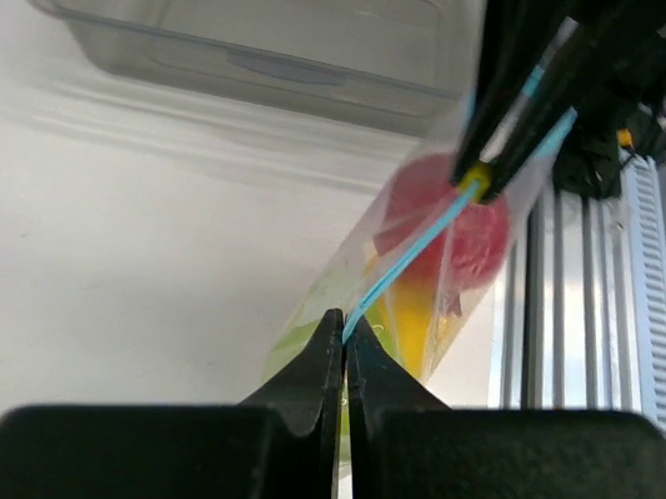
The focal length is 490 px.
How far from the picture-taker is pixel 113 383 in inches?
13.48

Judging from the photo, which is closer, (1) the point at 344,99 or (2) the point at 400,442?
(2) the point at 400,442

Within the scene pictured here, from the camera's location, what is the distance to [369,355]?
10.4 centimetres

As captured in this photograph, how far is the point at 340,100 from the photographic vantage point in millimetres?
436

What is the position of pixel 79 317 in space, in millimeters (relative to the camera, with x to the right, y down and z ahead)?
(-184, 49, 360)

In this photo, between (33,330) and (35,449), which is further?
(33,330)

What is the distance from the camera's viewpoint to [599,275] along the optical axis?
1.433 ft

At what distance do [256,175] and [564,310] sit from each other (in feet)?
0.968

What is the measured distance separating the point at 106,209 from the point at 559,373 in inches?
15.48

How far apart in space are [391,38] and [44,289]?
417 mm

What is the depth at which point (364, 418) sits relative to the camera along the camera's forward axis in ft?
0.235

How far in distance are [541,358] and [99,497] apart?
1.368 feet

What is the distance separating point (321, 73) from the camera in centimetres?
37.3

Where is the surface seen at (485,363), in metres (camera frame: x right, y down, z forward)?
(0.123, 0.092, 0.386)

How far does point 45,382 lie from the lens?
33.7 cm

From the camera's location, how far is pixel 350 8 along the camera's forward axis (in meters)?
0.547

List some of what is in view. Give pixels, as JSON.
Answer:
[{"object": "zipper", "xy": [409, 257]}]

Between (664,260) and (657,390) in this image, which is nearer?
(657,390)
